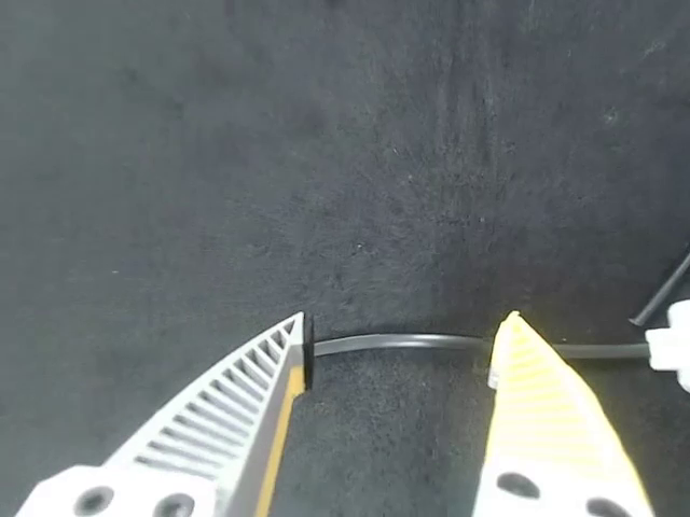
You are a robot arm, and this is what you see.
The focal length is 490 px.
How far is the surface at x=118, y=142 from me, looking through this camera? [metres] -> 0.227
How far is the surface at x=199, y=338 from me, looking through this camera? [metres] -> 0.202
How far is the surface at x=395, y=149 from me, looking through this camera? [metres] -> 0.187
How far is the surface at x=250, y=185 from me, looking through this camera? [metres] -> 0.204
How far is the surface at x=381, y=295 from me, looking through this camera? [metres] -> 0.182
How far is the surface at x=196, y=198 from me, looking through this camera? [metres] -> 0.211
